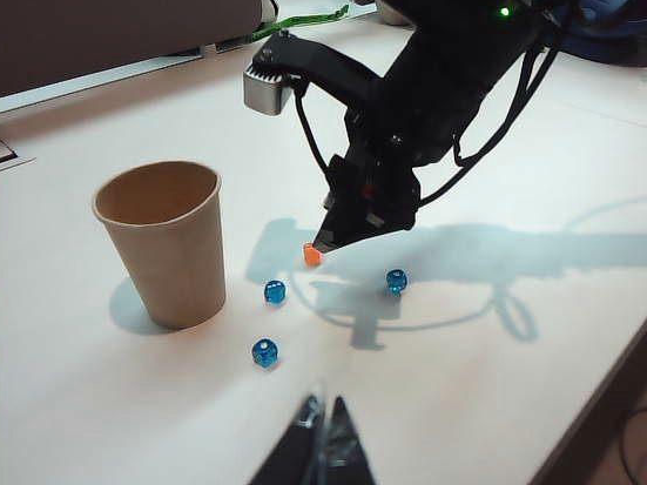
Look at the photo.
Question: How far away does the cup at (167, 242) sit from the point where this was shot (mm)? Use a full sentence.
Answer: The z-distance from the camera to the cup at (167, 242) is 306 mm.

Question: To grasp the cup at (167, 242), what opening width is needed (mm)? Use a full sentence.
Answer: The breadth of the cup at (167, 242) is about 64 mm.

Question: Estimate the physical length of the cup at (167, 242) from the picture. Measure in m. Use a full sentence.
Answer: The longest visible dimension of the cup at (167, 242) is 0.109 m.

